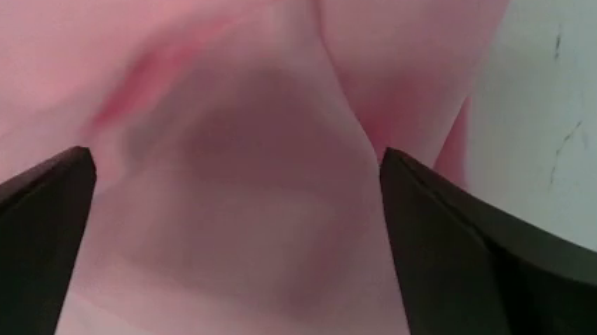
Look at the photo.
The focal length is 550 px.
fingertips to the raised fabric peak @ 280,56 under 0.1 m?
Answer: yep
